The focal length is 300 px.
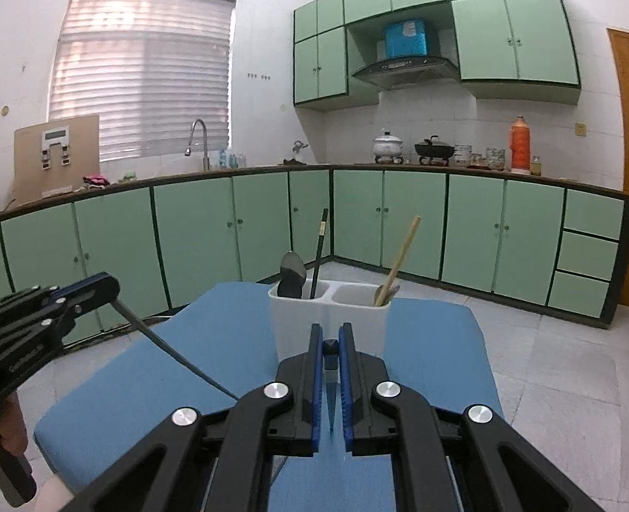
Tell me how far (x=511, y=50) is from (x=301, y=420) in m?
2.051

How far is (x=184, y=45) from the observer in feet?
5.531

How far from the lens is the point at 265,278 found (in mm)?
2002

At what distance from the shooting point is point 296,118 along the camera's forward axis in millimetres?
2610

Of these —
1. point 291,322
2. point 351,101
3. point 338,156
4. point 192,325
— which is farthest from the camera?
point 338,156

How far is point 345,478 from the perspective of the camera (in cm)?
23.2

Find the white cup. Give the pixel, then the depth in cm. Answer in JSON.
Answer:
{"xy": [330, 317], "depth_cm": 34.6}

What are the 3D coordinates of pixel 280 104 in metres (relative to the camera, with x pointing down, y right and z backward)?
(-1.372, -0.325, -2.445)

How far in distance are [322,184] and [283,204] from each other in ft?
1.407

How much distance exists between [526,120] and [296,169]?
5.747 feet

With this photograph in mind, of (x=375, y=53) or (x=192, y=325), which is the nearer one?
(x=192, y=325)

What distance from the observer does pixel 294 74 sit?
8.038ft

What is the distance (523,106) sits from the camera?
1558 millimetres

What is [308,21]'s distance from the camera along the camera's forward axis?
2147 millimetres

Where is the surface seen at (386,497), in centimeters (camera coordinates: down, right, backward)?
(22.6, 6.3, -20.4)

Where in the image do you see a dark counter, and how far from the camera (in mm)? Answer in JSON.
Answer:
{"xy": [427, 167], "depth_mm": 1725}

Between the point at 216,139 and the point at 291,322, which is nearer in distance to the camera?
the point at 291,322

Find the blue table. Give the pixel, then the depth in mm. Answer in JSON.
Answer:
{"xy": [436, 352], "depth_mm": 426}

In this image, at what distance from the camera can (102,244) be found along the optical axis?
3.995 ft

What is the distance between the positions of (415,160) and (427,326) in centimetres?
214.4
